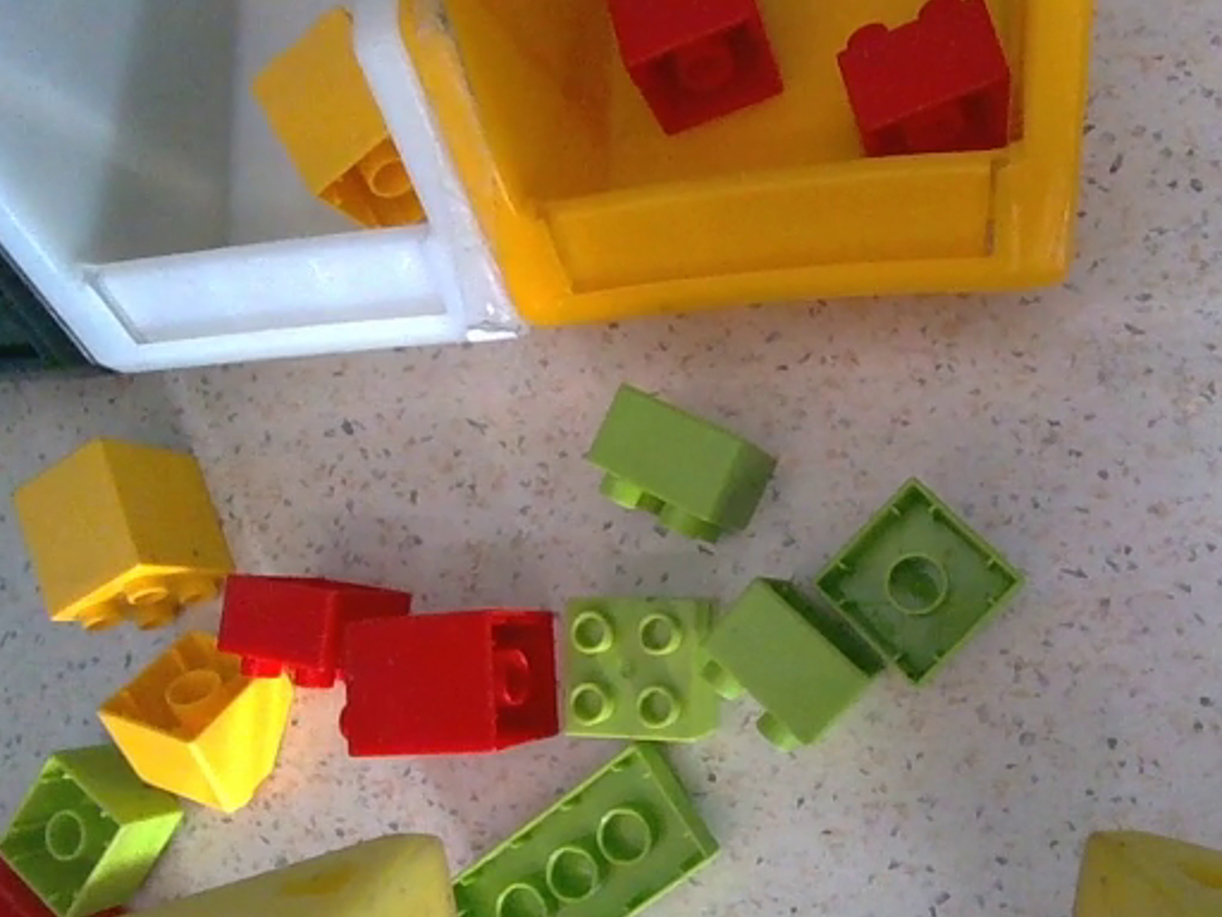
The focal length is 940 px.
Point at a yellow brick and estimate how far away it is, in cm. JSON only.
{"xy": [120, 524], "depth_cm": 23.5}
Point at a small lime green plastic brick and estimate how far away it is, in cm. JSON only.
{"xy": [89, 829], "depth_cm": 24.3}
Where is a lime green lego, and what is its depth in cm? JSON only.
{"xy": [626, 837], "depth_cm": 21.7}
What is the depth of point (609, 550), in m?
0.235
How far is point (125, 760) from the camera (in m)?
0.255
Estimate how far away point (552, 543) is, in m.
0.239
